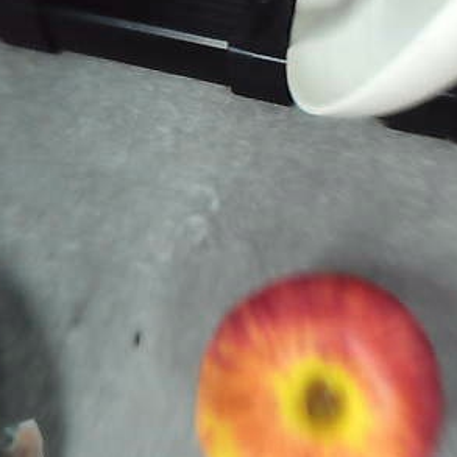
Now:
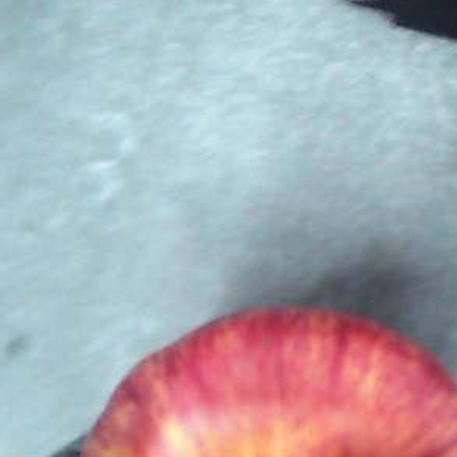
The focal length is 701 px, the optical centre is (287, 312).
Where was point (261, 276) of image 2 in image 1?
hidden
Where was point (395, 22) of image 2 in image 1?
[387, 126]
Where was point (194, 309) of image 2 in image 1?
hidden
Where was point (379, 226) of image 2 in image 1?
[380, 255]
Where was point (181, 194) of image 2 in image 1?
[248, 236]
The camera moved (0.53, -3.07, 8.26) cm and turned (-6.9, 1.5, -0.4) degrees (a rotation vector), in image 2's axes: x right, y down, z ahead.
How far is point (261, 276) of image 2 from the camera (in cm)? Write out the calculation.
Match in image 1: hidden, so can't triangulate
Depth by eye ≈ 16.9 cm
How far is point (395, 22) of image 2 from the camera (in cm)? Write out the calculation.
Match in image 1: (387, 126)
Lens distortion: small
Corrected for the turn = (387, 126) rotated by (6.9, -1.5, 0.4) degrees = (374, 34)
Shift in x = 374 - 395 = -21 px
Pixels from centre = 374 - 287 = 87 px
Depth = (focal length × move right - pixels from centre × move ahead) / shift = (701 × 0.53 - 87 × 8.26) / (-21) = (371.53 - 718.62) / (-21) = -347.09 / (-21) = 16.5 cm
